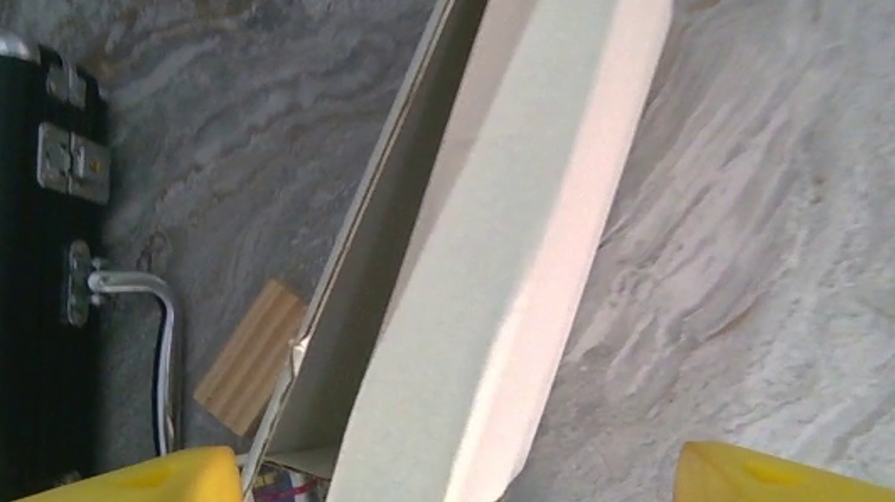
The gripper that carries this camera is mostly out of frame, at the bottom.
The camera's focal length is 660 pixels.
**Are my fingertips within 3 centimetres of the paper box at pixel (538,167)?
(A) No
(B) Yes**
(A)

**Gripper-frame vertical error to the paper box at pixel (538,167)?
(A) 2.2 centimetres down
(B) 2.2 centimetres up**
(B)

